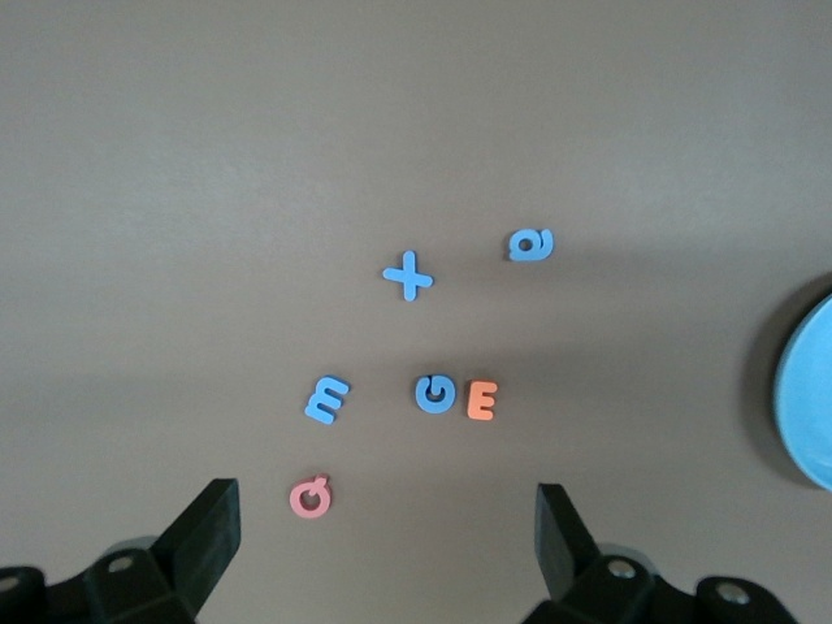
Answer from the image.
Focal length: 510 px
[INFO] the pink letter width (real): 3.4 centimetres
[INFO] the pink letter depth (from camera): 42.2 centimetres
